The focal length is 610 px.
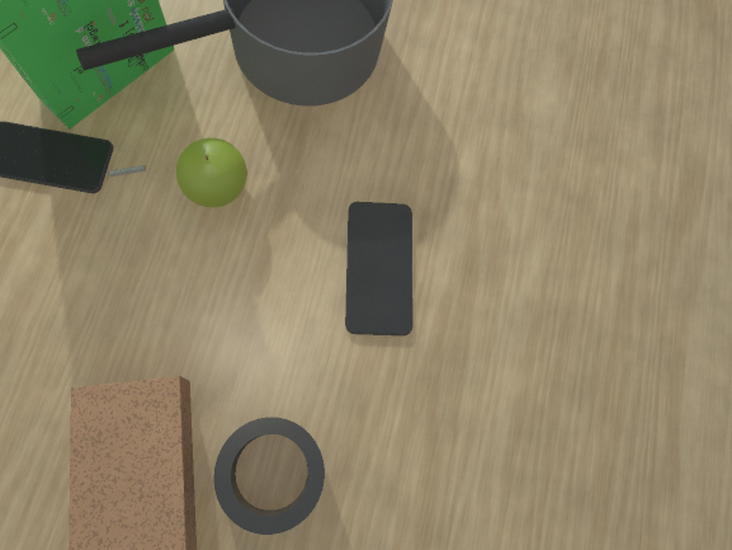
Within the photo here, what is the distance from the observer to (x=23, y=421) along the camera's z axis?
0.646 m

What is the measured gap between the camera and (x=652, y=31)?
85.3cm

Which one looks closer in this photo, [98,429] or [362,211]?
[98,429]

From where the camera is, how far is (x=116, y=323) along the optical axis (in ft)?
2.233

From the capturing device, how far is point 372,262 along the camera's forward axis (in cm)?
72.0

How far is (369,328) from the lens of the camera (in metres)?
0.701

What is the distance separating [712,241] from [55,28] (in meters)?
0.794

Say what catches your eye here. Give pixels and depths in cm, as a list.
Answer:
- pot (291, 6): 80.0 cm
- phone (47, 156): 71.0 cm

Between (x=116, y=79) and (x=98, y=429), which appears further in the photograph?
(x=116, y=79)

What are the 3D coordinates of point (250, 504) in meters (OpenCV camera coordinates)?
(-0.120, 0.236, 0.645)

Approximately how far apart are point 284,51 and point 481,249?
0.325 metres

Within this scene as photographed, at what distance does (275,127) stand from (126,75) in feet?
0.633

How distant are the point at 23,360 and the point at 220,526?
0.909 ft

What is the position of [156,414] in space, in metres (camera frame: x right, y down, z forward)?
(-0.206, 0.136, 0.604)

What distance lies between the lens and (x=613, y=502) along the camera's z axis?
0.691m

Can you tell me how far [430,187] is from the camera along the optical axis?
0.760 m

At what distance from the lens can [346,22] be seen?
2.633ft
